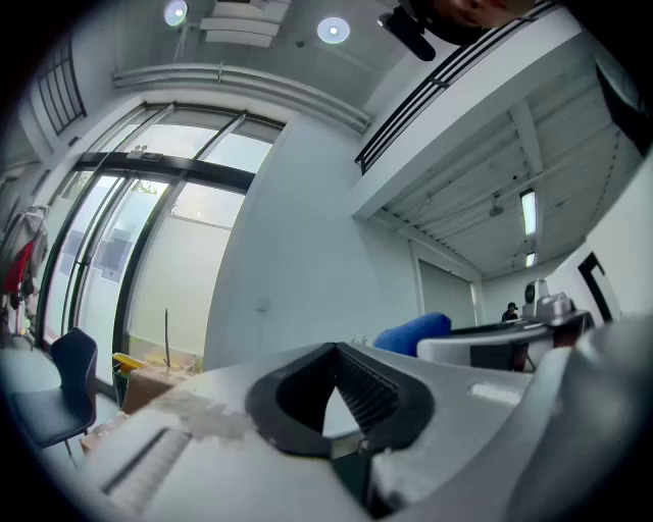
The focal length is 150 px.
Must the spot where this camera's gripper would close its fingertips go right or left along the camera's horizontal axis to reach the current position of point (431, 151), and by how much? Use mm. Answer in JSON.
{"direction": "right", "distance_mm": 767}

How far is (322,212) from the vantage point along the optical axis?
1.537 meters

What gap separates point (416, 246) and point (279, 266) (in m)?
2.002

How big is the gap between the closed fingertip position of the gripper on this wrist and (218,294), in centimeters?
111.7

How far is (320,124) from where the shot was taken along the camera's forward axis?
7.079ft

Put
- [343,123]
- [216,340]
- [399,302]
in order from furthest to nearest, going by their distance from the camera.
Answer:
[343,123], [399,302], [216,340]

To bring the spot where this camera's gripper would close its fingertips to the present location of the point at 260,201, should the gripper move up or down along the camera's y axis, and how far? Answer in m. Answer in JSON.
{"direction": "up", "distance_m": 0.638}

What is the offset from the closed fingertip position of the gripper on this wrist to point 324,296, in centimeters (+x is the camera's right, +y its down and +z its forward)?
(-6.4, 20.2, 116.9)

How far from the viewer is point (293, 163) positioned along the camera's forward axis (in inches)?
62.13

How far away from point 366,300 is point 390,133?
215.4 centimetres

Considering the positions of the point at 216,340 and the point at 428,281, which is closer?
the point at 216,340

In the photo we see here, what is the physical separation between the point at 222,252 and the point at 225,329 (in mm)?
750

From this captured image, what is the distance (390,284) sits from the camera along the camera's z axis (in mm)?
1666

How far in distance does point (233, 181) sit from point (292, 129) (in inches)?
48.57

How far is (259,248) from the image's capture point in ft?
3.770

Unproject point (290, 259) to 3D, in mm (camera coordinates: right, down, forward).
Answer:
(-338, -52, 1236)

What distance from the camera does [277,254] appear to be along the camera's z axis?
1.199 metres

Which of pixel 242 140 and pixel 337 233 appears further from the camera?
pixel 242 140

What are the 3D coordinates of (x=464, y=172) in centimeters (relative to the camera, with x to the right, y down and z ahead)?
(138.4, -97.2, 116.4)

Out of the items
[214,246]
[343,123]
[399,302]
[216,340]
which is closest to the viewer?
[216,340]

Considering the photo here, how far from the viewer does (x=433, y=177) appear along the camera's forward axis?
134.4 centimetres

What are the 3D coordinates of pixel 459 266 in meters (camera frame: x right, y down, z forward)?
(2.808, 0.016, 2.831)

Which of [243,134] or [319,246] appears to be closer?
[319,246]

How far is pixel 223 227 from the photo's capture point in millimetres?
1339

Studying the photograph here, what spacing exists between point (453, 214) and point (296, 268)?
2.158m

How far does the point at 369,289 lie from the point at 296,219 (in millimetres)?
979

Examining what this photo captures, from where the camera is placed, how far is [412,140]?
1.007m
